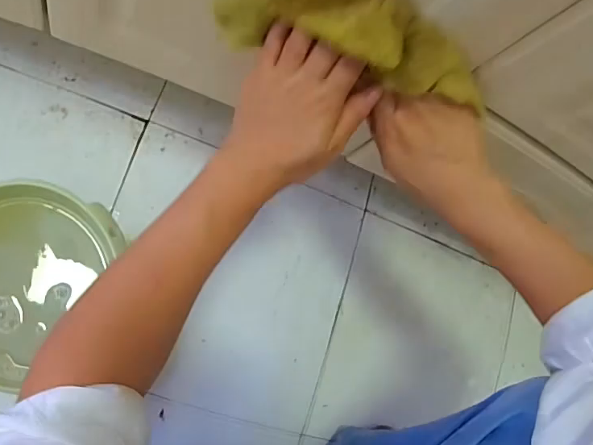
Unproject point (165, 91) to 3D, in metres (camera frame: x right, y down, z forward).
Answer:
(-0.159, -0.161, 0.577)

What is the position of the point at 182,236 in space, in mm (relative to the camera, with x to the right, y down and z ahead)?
(-71, 9, 303)

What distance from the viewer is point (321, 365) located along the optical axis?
1.960ft

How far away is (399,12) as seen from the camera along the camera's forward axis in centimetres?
29.8

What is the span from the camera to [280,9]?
11.93 inches

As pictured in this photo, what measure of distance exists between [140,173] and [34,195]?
143 millimetres

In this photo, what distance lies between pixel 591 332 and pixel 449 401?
0.404 meters

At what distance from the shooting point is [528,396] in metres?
0.294

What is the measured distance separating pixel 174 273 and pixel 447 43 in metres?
0.239

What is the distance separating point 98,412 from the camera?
0.242m

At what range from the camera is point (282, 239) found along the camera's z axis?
605mm

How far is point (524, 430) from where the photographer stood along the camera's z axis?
0.885ft

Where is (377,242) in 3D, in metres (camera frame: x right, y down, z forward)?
(0.106, 0.026, 0.646)

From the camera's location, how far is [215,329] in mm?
556

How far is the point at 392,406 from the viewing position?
619 millimetres
